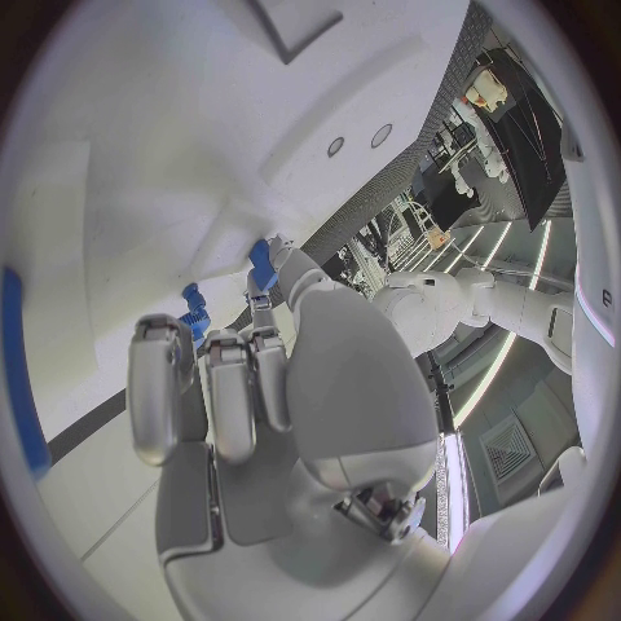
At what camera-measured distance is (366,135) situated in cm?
9.3

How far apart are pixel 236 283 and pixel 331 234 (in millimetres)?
226

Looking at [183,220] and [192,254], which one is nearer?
[183,220]

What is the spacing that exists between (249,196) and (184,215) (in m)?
0.036

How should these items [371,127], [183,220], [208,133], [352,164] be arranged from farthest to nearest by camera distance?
1. [352,164]
2. [371,127]
3. [183,220]
4. [208,133]

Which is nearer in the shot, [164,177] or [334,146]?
[164,177]

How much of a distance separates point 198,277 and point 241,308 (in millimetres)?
184

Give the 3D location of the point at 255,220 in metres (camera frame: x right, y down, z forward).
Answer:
(-0.033, -0.049, 0.109)

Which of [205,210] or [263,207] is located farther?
[263,207]

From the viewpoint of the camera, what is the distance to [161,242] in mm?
64

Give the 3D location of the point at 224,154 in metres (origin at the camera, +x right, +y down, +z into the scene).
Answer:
(-0.031, -0.049, 0.054)

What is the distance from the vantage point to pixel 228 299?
0.681 ft

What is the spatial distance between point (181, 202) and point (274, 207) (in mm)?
66

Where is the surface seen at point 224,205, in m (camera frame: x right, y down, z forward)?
(-0.041, -0.044, 0.079)

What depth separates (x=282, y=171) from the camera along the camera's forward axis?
8.6 centimetres

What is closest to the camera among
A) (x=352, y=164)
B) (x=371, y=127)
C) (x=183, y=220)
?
(x=183, y=220)

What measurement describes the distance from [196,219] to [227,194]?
0.059 ft

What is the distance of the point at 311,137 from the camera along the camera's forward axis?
0.242 feet

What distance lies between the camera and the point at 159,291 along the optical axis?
0.089m

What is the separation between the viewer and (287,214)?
0.432 ft

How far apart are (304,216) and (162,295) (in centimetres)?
13.1

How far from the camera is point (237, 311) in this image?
0.292 meters

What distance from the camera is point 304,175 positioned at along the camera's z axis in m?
0.100
